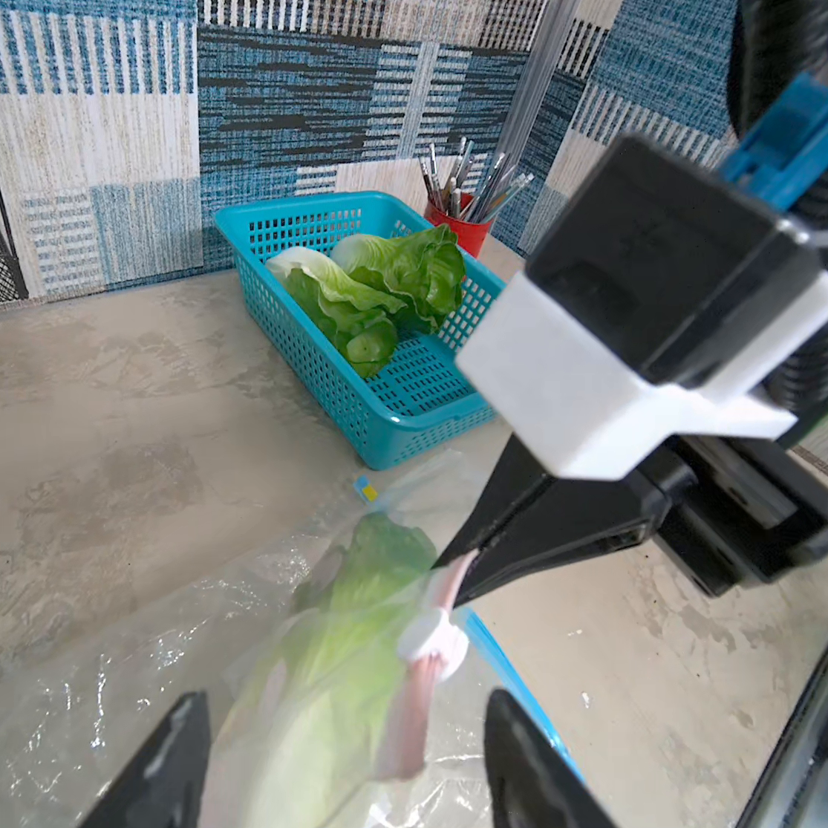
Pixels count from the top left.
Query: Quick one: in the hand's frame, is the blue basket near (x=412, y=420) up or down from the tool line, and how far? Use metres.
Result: down 0.084 metres
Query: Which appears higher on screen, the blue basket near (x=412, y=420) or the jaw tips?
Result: the blue basket near (x=412, y=420)
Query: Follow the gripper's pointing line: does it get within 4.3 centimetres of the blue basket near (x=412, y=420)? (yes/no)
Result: no
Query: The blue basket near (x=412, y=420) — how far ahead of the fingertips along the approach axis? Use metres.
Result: 0.288 metres
